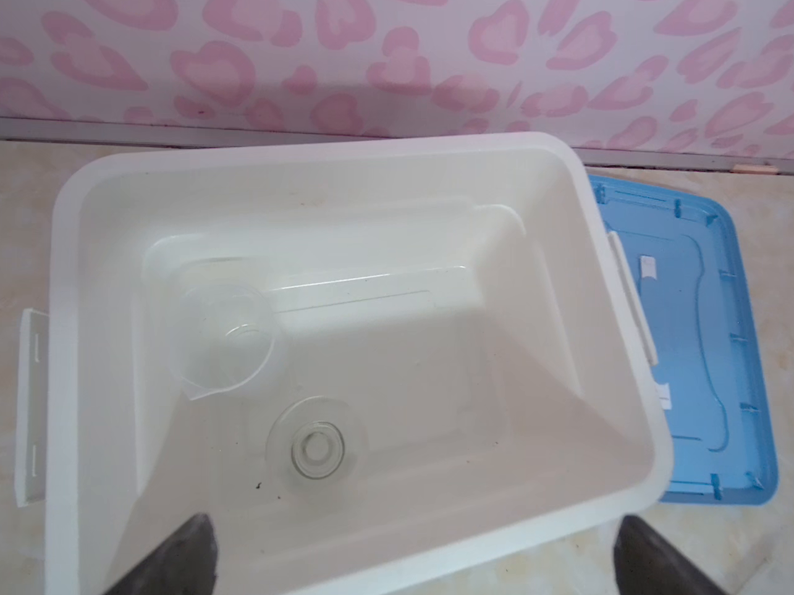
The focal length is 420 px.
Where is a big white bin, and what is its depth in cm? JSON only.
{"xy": [429, 259], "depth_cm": 40.4}
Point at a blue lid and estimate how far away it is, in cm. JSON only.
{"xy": [676, 228], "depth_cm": 51.3}
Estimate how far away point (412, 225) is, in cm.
34.0
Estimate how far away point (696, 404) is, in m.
0.454
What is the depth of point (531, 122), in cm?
49.9
